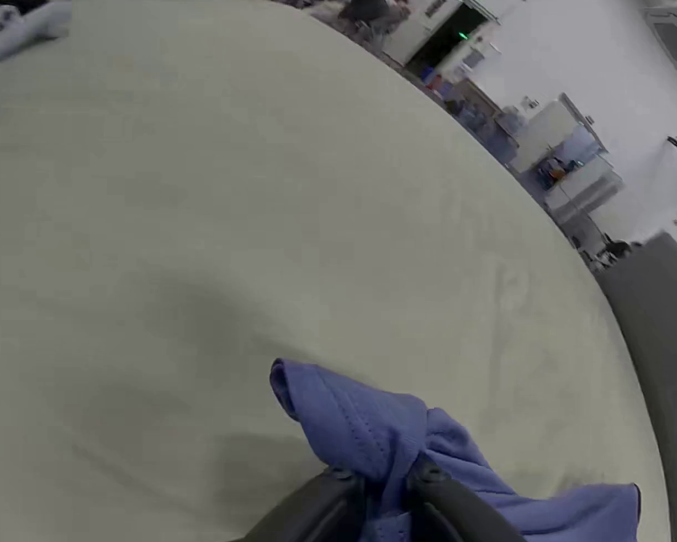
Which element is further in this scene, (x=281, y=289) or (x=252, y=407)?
(x=281, y=289)

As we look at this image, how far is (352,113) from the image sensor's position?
51.2cm

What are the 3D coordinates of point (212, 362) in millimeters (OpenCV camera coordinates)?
(-69, 46, 157)

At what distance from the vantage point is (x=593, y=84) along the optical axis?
4.502 metres

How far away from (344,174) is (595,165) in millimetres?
7611

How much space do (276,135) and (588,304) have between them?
94.0cm

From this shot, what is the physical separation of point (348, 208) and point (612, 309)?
4.910 ft

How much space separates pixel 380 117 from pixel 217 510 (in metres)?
0.646

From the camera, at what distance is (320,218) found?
0.276 meters

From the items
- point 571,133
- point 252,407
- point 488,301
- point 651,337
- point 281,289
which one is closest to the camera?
point 252,407

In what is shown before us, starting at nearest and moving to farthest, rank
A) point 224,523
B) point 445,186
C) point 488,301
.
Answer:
point 224,523
point 488,301
point 445,186

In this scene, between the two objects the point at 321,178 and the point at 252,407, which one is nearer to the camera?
the point at 252,407

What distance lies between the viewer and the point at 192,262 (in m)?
0.188

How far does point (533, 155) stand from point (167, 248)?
783.0 cm

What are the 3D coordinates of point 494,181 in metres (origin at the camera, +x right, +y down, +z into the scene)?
(0.448, -0.281, 0.836)

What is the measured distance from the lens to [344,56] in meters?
0.877

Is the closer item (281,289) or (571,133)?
(281,289)

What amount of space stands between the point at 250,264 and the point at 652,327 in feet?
5.035

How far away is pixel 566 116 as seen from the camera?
5.195 meters

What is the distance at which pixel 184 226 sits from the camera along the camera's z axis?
20.0 cm

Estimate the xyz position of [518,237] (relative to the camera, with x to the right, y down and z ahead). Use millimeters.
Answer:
(386, -84, 609)

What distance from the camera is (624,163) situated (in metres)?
5.078

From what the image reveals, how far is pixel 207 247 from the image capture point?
200 mm
